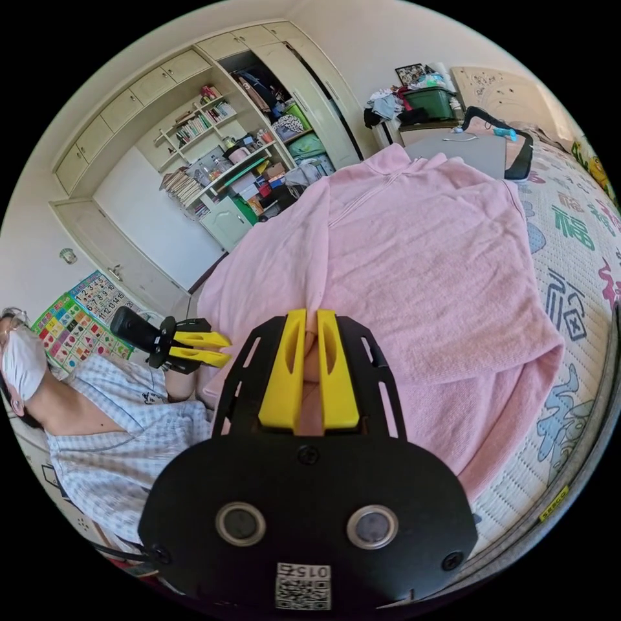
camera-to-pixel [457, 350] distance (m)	0.1
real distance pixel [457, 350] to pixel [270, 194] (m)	2.9
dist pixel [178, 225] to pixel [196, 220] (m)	0.5
